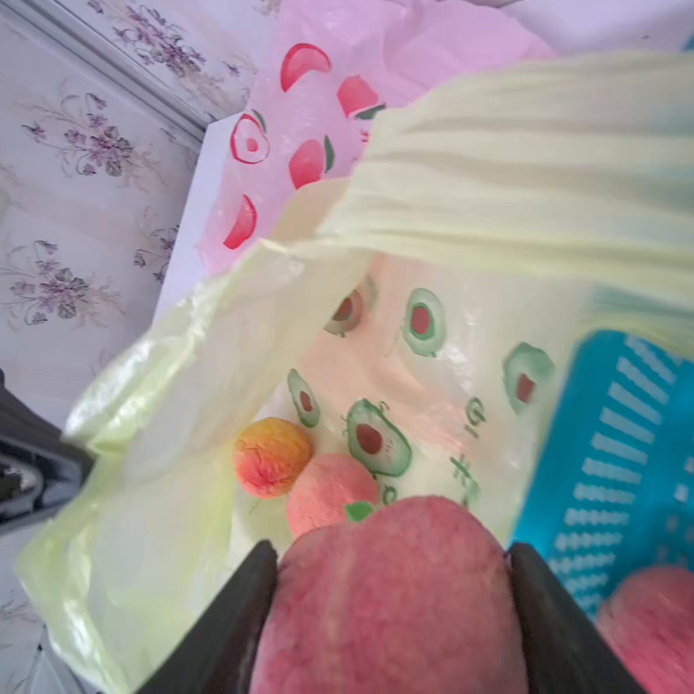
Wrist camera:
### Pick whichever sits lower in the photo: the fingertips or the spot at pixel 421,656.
The spot at pixel 421,656.

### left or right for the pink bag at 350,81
Left.

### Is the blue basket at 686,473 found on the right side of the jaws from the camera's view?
Yes.

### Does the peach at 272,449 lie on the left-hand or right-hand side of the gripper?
Left.

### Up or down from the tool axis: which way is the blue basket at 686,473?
Down.

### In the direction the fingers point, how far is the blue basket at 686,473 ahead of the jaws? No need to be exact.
99 mm.

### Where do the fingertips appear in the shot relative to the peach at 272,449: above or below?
Below.

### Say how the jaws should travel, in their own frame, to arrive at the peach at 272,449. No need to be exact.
Left 104 mm, down 139 mm, forward 198 mm.

